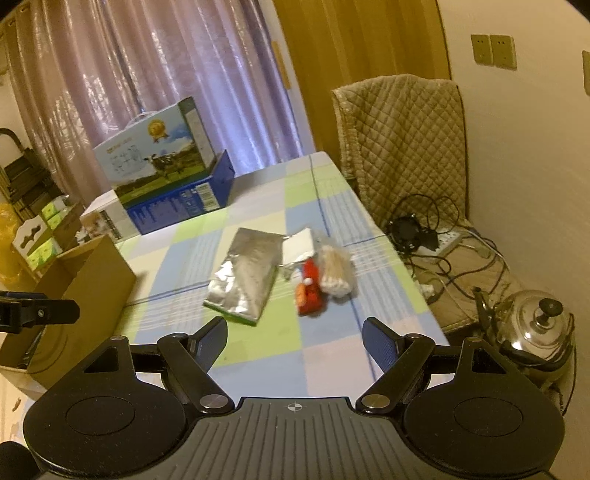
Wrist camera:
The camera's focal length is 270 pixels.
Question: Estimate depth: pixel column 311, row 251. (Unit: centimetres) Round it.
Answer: 41cm

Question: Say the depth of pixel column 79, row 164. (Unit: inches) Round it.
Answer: 57in

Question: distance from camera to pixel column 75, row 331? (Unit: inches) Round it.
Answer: 13in

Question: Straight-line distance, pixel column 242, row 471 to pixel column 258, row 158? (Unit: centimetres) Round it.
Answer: 170cm

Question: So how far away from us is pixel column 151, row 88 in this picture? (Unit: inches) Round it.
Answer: 49in

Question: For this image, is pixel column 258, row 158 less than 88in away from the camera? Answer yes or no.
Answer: yes

